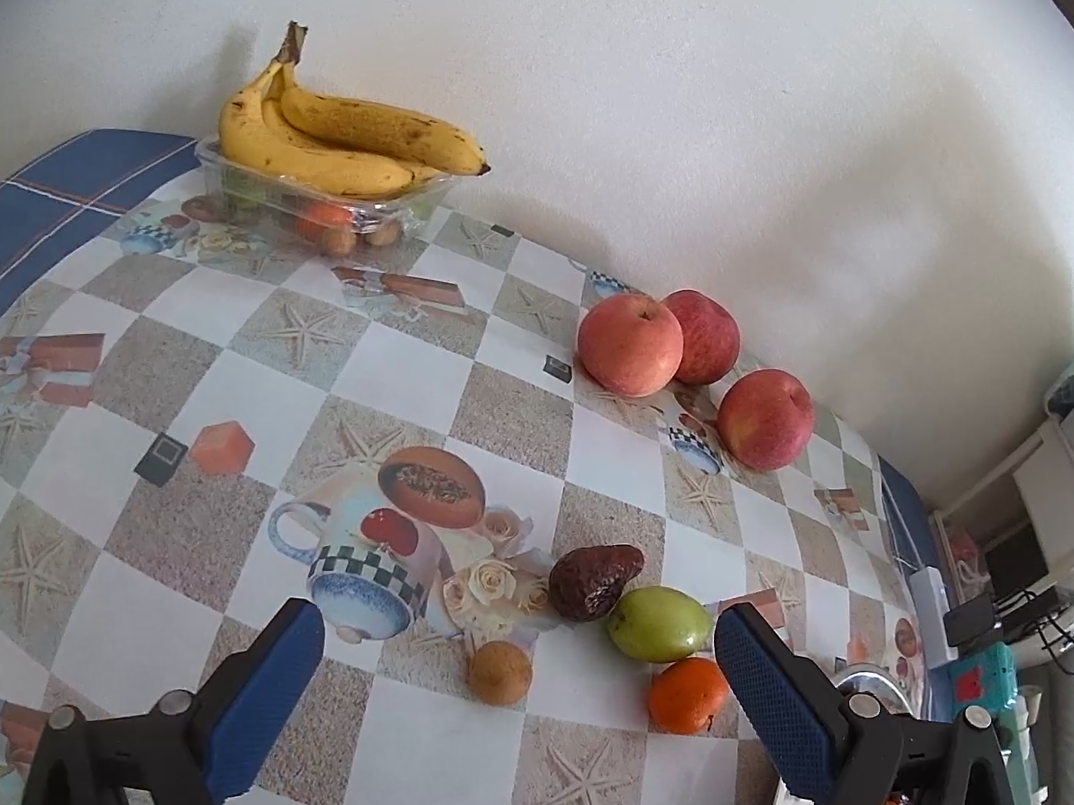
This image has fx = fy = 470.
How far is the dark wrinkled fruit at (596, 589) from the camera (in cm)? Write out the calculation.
True size ≈ 3.3 cm
Endpoints: (594, 546), (598, 617)
Size in the image = √((598 - 594)² + (617 - 546)²) = 71 px
Depth = focal length × true size / size in the image = 470 × 3.3 / 71 = 21.8 cm
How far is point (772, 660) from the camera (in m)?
0.079
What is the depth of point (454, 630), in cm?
19.5
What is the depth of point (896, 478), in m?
0.510
